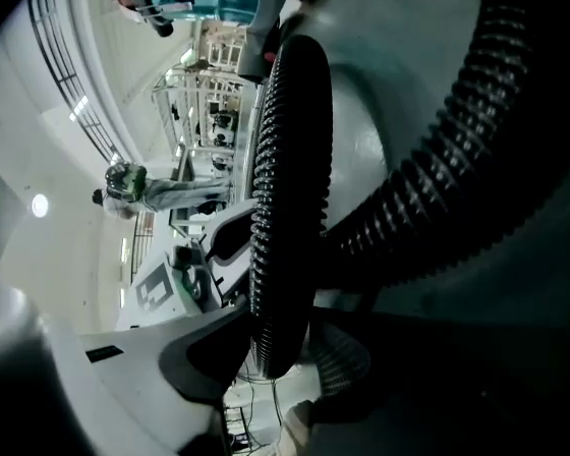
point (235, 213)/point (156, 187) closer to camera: point (235, 213)
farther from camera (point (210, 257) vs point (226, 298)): point (210, 257)
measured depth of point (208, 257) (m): 0.170
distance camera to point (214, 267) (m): 0.160
